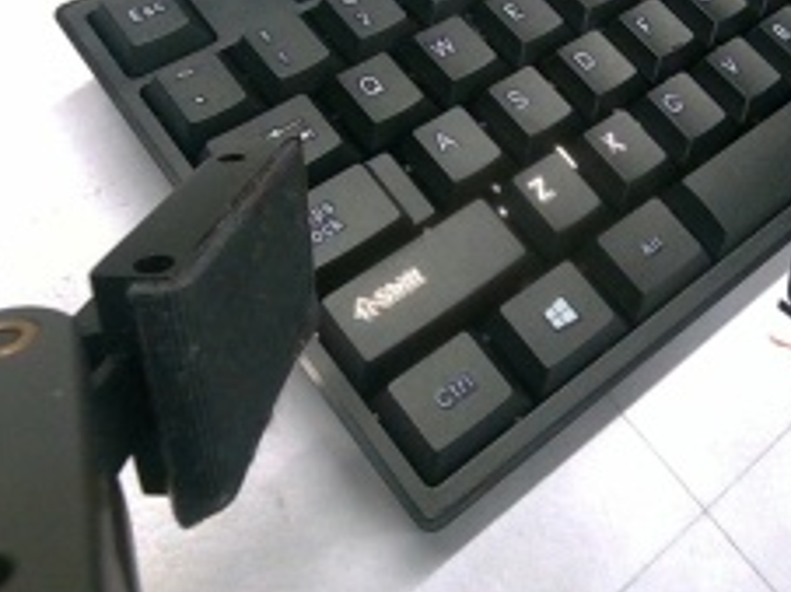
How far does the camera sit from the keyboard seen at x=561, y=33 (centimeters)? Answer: 16.6 centimeters.
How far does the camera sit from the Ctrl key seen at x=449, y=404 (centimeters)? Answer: 12.5 centimeters.
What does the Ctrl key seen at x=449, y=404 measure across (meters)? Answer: 0.020 meters.
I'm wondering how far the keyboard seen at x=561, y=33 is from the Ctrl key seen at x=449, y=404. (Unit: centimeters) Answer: 8.7 centimeters.
